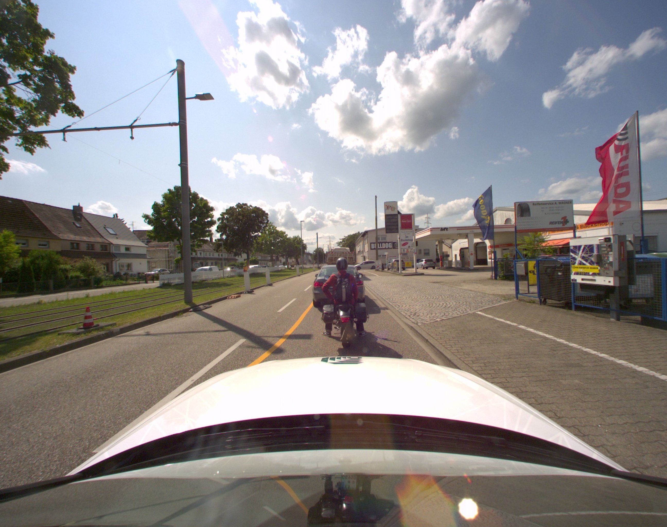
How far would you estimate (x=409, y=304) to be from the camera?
855 cm

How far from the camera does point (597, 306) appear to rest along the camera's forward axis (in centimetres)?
569

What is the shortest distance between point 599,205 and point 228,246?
39349mm

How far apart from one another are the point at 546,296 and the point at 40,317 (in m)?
16.7

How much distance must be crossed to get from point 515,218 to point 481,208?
9.56m

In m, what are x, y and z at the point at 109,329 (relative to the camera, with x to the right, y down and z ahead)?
(-5.75, 1.67, 6.28)

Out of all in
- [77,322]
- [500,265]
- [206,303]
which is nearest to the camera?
[77,322]

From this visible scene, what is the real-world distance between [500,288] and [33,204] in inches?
1965

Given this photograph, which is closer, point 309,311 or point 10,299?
point 309,311

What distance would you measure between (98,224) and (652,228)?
212 ft

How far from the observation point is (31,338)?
5.91m

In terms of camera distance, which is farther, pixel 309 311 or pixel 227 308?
pixel 227 308

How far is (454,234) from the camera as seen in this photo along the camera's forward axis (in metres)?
30.2

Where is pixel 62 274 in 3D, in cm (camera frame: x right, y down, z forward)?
(-2330, 108, 2109)

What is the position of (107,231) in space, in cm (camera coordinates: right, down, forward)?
(-3547, -463, 3832)

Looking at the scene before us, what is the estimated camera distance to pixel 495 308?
22.9ft

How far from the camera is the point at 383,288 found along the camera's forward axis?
13657mm

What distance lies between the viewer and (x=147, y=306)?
10784 mm

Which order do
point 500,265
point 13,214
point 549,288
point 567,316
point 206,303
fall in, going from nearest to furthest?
point 567,316, point 549,288, point 206,303, point 500,265, point 13,214

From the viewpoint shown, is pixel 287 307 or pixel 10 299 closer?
pixel 287 307

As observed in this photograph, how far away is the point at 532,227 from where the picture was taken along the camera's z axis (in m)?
8.24

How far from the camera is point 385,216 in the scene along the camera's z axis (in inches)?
1007

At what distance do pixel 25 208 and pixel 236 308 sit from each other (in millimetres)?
39824
